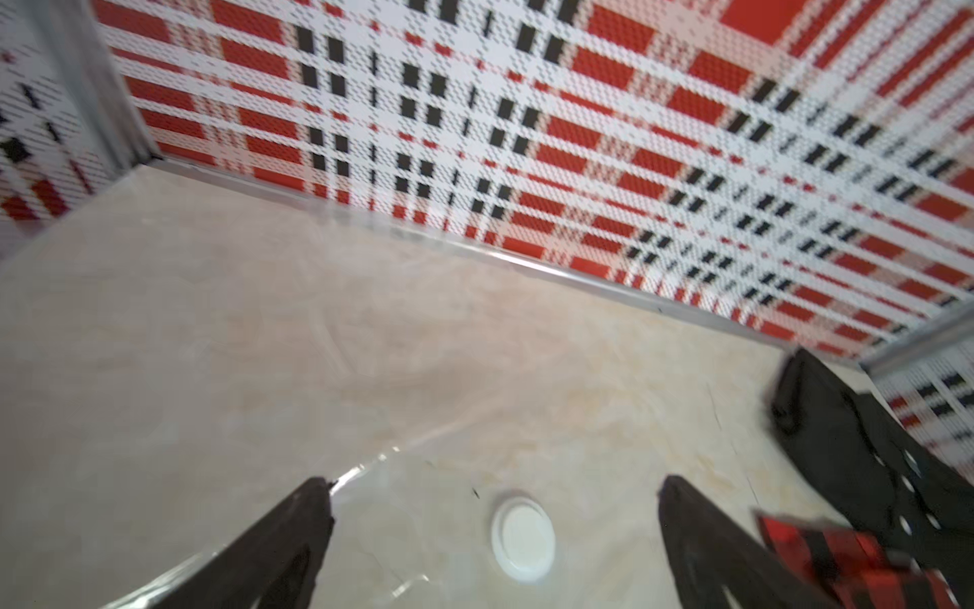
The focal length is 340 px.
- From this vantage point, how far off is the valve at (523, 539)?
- I'd say 11.2 in.
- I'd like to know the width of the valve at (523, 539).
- Something like 2.3 in.
